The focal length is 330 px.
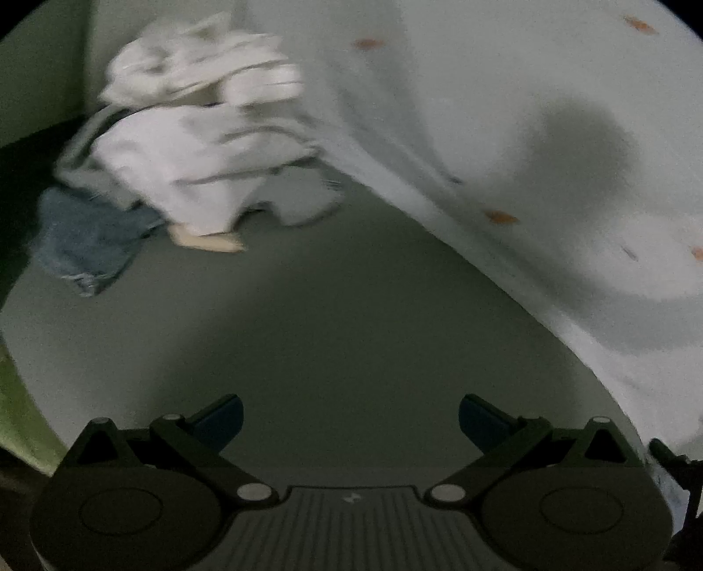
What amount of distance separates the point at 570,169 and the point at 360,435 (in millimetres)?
531

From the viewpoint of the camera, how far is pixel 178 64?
0.901 ft

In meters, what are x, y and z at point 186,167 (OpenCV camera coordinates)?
(-0.181, -0.161, 0.310)

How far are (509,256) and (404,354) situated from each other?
337 mm

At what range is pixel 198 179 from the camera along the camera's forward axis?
330 mm

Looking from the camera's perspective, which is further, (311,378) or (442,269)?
(442,269)

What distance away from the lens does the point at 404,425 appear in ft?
1.106

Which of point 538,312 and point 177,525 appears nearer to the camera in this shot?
point 177,525

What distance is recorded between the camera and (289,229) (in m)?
0.473

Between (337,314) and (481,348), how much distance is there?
234 millimetres

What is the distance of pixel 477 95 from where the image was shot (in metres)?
0.438

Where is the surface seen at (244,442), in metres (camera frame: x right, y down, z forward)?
(-0.092, 0.119, 0.266)

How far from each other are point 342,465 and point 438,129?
21.81 inches

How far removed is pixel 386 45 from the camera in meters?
0.457

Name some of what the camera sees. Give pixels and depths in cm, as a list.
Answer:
- sheet (527,110): 40.8 cm
- bare grey desk (351,333): 39.3 cm

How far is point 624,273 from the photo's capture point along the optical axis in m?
0.439

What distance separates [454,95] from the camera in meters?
0.458

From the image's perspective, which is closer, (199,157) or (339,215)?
(199,157)
